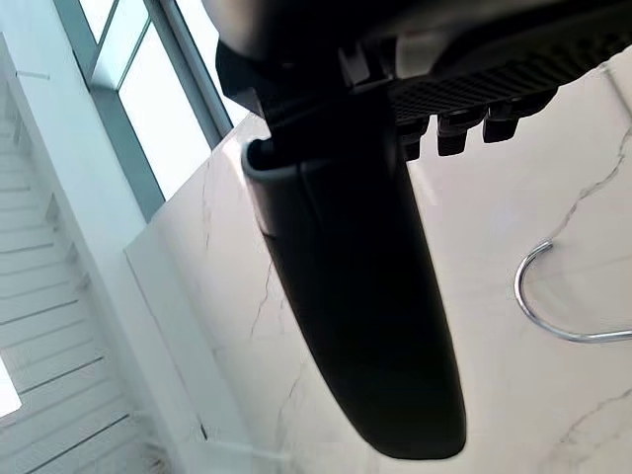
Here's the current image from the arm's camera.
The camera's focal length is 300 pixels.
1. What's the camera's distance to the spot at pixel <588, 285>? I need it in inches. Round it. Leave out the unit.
14
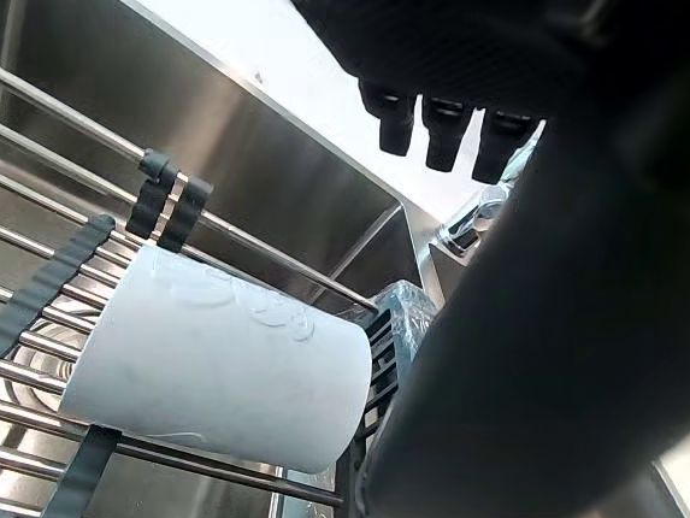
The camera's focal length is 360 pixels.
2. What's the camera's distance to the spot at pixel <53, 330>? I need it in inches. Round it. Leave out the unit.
8
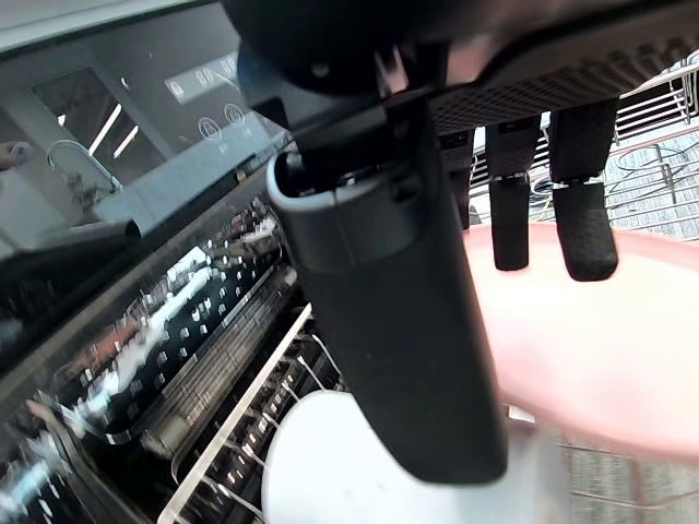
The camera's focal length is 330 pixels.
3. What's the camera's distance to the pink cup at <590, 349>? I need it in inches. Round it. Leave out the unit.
7
